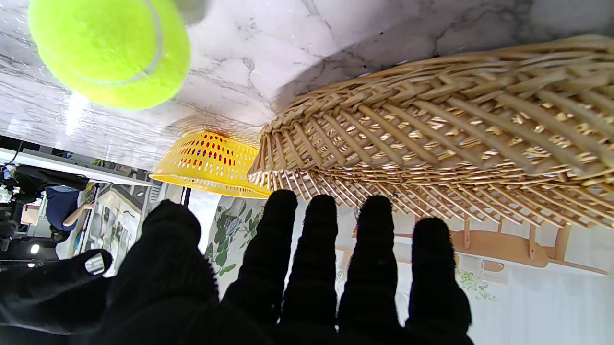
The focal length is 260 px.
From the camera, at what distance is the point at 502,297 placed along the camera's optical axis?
0.534 meters

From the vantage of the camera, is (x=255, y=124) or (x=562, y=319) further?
(x=562, y=319)

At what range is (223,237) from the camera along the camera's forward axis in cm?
109.1

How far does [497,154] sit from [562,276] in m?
0.627

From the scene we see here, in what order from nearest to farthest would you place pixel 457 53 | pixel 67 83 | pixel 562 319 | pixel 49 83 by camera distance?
pixel 67 83
pixel 457 53
pixel 49 83
pixel 562 319

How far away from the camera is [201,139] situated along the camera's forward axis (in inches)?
13.55

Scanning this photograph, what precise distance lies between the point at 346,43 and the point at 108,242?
8.772 ft

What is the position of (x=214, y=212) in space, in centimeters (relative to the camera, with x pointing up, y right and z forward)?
(-13.6, -40.2, 120.9)

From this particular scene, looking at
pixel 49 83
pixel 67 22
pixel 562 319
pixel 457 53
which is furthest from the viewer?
pixel 562 319

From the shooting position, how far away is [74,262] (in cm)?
20.1

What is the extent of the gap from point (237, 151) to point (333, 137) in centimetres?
23.2

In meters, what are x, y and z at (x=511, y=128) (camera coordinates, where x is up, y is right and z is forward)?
(0.022, 0.083, 0.103)

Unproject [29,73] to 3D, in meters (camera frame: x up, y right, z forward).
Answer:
(0.111, -0.273, 0.258)

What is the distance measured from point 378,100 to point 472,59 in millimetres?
50

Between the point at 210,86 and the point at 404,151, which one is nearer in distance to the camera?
the point at 404,151

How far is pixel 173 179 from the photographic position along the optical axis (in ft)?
1.395

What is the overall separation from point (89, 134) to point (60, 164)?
3.488ft

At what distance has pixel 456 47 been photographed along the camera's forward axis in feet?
0.458

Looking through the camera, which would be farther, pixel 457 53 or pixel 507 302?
pixel 507 302

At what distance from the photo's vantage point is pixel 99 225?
2521 mm

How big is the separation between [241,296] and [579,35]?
0.624ft

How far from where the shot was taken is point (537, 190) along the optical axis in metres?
0.231

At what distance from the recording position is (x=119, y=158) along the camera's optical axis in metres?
0.745
